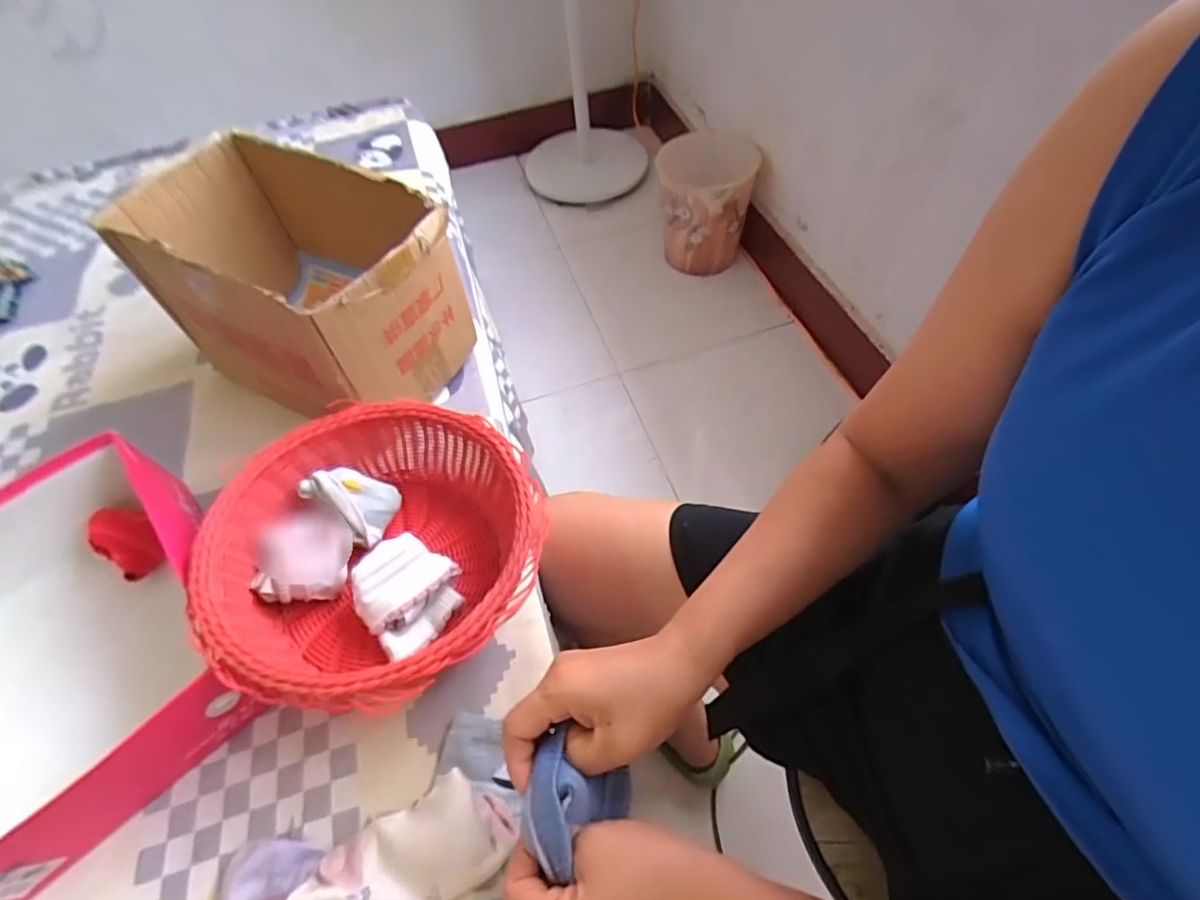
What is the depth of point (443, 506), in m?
0.48
